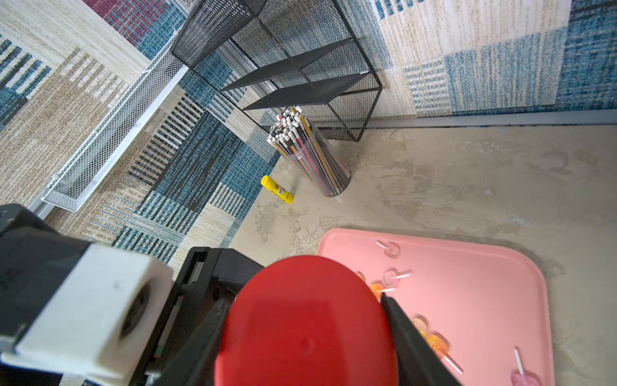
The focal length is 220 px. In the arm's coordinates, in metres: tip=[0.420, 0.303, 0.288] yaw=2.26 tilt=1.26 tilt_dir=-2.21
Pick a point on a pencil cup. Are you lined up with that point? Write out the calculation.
Pencil cup: pixel (313, 157)
Going straight down, the gripper lands at: (306, 314)
Error right in the image ≈ -0.090 m (as if seen from straight overhead; perspective puts the point's pixel right of the landing spot)
Error up in the image ≈ 0.292 m
Image right, in the arm's axes = (cos(yaw), sin(yaw)) = (cos(2.26), sin(2.26)) = (-0.636, 0.772)
Image up, in the arm's axes = (-sin(yaw), cos(yaw)) = (-0.772, -0.636)
Move = error right * image right + error up * image up = -0.090 * (-0.636, 0.772) + 0.292 * (-0.772, -0.636) = (-0.168, -0.255) m
Goal = tip + move = (0.420, 0.303) + (-0.168, -0.255) = (0.252, 0.048) m
Distance to move = sqrt((-0.168)^2 + (-0.255)^2) = 0.305 m
Lined up (within 0.02 m)? 0.305 >= 0.02, so no
